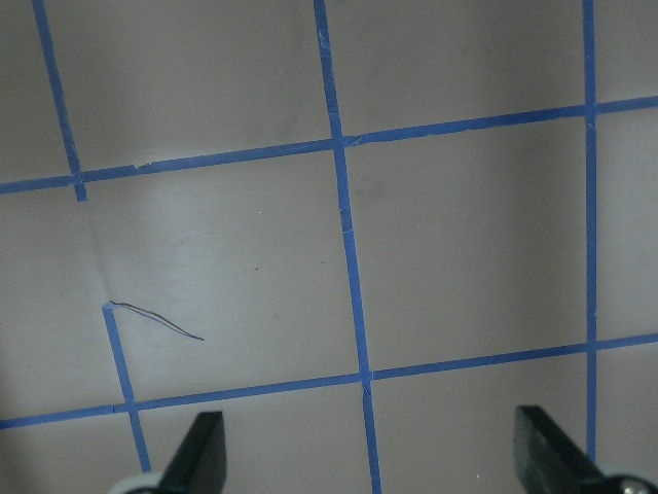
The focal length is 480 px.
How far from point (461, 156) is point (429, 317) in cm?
16.2

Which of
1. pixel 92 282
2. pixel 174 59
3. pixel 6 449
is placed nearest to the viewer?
pixel 174 59

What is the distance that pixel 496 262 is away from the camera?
0.476 metres

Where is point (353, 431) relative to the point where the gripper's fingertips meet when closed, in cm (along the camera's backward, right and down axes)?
(-35.3, 1.2, 14.0)

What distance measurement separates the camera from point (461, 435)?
51.8 centimetres

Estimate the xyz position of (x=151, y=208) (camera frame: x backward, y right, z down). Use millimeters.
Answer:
(-455, -171, -37)

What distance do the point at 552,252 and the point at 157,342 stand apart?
0.406 m

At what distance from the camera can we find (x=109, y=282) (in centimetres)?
46.9

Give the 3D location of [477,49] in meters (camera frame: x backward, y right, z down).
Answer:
(-0.432, 0.132, -0.178)

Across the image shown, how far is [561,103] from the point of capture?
44.4cm

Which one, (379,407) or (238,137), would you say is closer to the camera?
(238,137)

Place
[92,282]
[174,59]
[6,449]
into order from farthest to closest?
[6,449], [92,282], [174,59]

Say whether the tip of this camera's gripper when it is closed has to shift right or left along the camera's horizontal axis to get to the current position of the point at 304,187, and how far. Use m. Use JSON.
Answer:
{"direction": "left", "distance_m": 0.037}

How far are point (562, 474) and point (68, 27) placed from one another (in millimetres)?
485

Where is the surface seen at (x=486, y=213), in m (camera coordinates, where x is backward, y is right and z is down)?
(-0.465, 0.151, -0.033)

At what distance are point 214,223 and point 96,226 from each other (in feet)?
0.369

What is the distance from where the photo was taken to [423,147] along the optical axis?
449mm

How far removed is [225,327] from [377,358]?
15.9 cm

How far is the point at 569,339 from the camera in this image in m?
0.496

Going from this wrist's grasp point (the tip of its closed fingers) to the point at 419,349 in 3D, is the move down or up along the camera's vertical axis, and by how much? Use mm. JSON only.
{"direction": "down", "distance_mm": 48}

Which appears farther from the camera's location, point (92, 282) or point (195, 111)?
point (92, 282)

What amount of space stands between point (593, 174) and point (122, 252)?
1.511ft

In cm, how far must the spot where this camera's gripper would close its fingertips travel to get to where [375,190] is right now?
31.8

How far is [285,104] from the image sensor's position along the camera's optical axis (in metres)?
0.437

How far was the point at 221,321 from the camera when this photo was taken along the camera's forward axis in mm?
481

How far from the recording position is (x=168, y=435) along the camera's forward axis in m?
0.507

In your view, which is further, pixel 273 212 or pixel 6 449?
pixel 6 449
